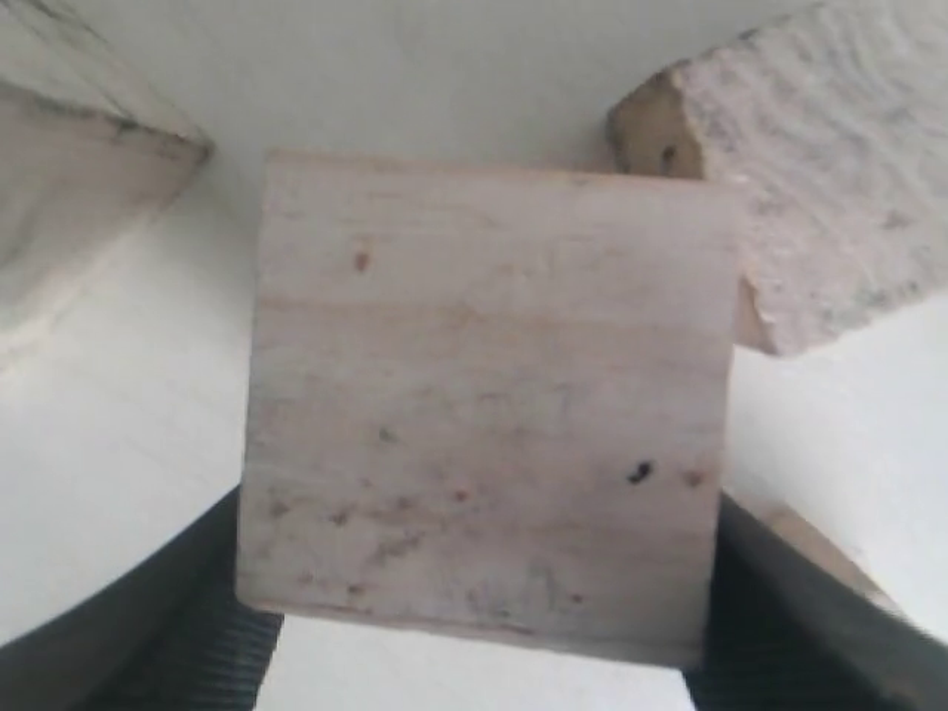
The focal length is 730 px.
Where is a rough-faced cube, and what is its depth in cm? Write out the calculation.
Location: (800, 165)
Edges: (758, 28), (883, 312)
Apparent span = √((883 - 758)² + (312 - 28)²) = 310 px
Real span ≈ 4.8 cm
Distance = focal length · real span / apparent span = 730 · 4.8 / 310 = 11.3 cm
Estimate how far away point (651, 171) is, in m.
0.137
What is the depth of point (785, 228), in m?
0.113
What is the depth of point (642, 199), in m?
0.083
